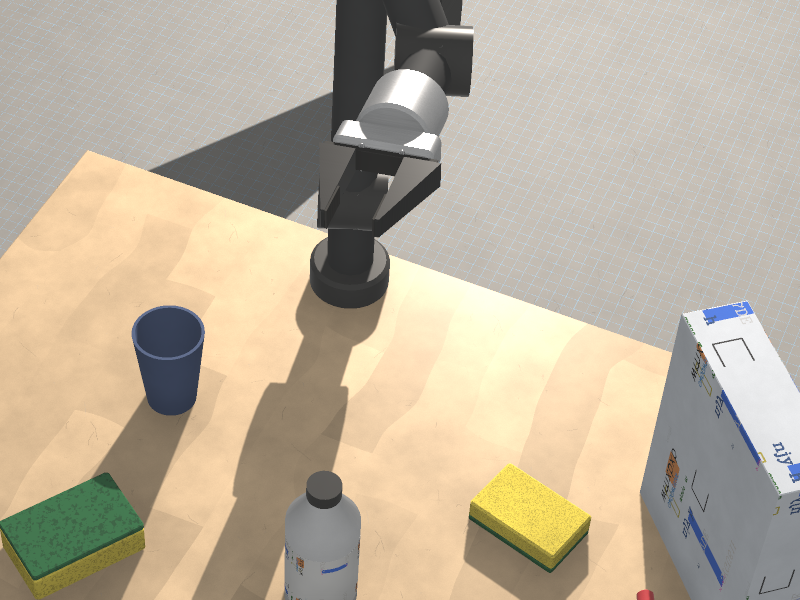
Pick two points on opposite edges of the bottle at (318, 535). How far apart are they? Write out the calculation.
True size ≈ 6.2 cm
Edges: (285, 535), (359, 536)
Apparent size = √((359 − 285)² + (536 − 535)²) = 74 px
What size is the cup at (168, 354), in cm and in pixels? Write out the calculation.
True size ≈ 10.7 cm
Edges: (168, 305), (168, 415)
Apparent size = 415 − 305 = 110 px
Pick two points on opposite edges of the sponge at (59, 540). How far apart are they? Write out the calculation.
True size ≈ 11.4 cm
Edges: (13, 563), (131, 506)
Apparent size = √((131 − 13)² + (563 − 506)²) = 131 px
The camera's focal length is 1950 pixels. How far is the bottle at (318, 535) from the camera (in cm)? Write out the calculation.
Distance = focal length × true size ÷ apparent size = 1950 × 6.2 ÷ 74 = 163.4 cm
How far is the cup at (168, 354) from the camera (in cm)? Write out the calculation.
Distance = focal length × true size ÷ apparent size = 1950 × 10.7 ÷ 110 = 189.7 cm
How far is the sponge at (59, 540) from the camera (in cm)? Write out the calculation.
Distance = focal length × true size ÷ apparent size = 1950 × 11.4 ÷ 131 = 169.7 cm
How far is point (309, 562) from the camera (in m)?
1.647
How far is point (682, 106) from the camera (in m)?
3.321
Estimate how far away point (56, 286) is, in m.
1.968
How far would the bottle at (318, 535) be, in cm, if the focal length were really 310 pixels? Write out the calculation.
Distance = focal length × true size ÷ apparent size = 310 × 6.2 ÷ 74 = 26.0 cm
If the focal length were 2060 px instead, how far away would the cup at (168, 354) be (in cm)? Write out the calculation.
Distance = focal length × true size ÷ apparent size = 2060 × 10.7 ÷ 110 = 200.4 cm
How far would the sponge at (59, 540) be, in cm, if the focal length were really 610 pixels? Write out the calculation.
Distance = focal length × true size ÷ apparent size = 610 × 11.4 ÷ 131 = 53.1 cm
